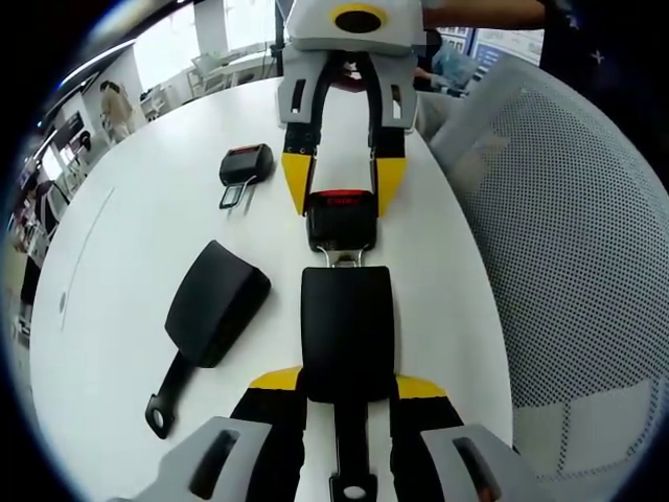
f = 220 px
Input: Depth estimate for the surface at 364,157, please. I need it in inches. Number only.
Output: 8.7
Input: So how far away from us is the surface at 333,270 in this picture? I need it in inches. Number only.
Output: 4.9
Input: Give me the range from the camera to the surface at 236,368. I need it in inches. Number only.
Output: 4.8
Input: Please tell me the depth of the surface at 175,173 as seen from the camera. I need it in inches. Number only.
Output: 8.5
Input: Give me the range from the camera to the surface at 248,116. I need it in inches. Number only.
Output: 11.1
Input: Please tell me the depth of the surface at 187,214 as seen from the camera. I need it in inches. Number only.
Output: 7.1
Input: Length of the straight line joining the surface at 248,116 and the surface at 175,173? I need it in inches. Number only.
Output: 6.2
Input: Depth estimate for the surface at 286,89, please. I need it in inches. Number only.
Output: 4.7
